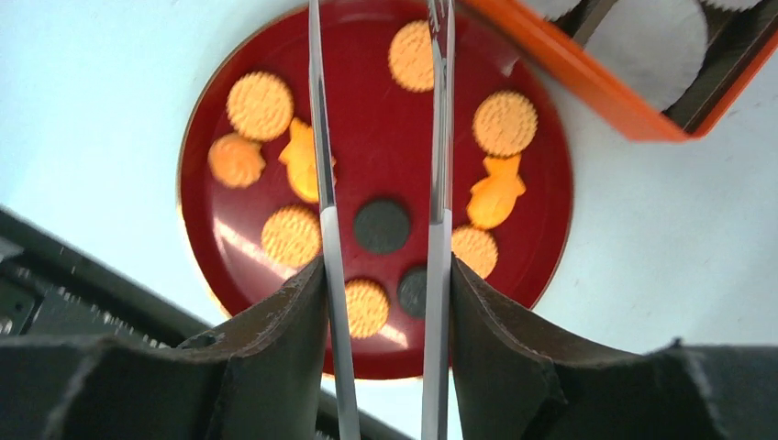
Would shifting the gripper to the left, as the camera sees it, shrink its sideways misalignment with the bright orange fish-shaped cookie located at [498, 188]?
no
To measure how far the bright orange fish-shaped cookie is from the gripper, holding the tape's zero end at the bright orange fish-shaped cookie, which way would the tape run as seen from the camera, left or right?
left
